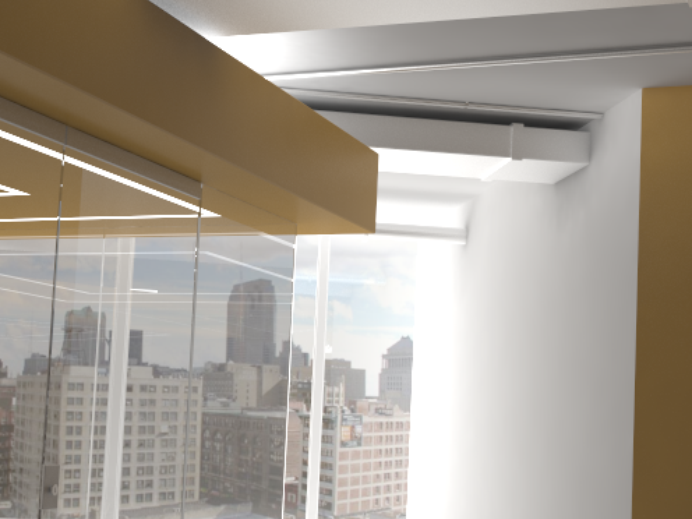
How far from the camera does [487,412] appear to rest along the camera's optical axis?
14114 mm

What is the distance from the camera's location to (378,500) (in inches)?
695

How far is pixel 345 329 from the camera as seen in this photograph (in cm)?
1788

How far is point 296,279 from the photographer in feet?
58.5

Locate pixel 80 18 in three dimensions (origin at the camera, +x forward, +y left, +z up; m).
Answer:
(6.40, 1.37, 1.24)

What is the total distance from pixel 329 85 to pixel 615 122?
2.50m

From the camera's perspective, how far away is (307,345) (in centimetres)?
1776

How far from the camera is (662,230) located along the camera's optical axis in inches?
398

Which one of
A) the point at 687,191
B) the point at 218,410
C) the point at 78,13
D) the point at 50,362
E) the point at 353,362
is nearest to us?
the point at 78,13

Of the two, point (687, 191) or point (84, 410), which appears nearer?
point (84, 410)

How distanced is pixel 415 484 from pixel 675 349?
810 centimetres

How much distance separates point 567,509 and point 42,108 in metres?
6.64

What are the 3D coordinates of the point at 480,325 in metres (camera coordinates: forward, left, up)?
(14.67, -1.59, -0.79)

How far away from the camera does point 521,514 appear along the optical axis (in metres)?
12.6

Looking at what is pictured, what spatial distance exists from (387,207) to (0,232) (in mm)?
10047

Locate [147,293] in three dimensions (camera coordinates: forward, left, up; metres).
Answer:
(8.02, 1.30, -0.22)

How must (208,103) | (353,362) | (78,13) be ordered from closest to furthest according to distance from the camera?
(78,13), (208,103), (353,362)

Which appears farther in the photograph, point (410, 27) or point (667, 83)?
point (667, 83)

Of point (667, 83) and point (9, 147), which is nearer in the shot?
point (9, 147)

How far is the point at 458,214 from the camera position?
16097 millimetres

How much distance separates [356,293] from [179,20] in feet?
34.8

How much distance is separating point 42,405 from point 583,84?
547cm

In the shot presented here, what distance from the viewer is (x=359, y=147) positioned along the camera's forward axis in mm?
10325
